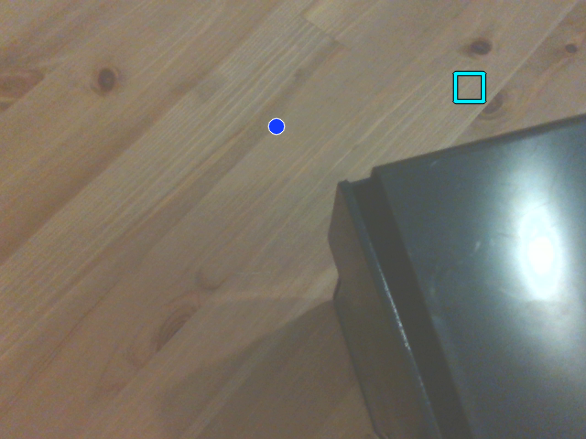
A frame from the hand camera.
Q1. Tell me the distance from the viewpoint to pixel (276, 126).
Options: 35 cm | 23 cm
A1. 35 cm

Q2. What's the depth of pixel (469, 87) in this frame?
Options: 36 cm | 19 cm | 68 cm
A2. 36 cm

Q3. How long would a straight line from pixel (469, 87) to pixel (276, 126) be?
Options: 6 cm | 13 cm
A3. 13 cm

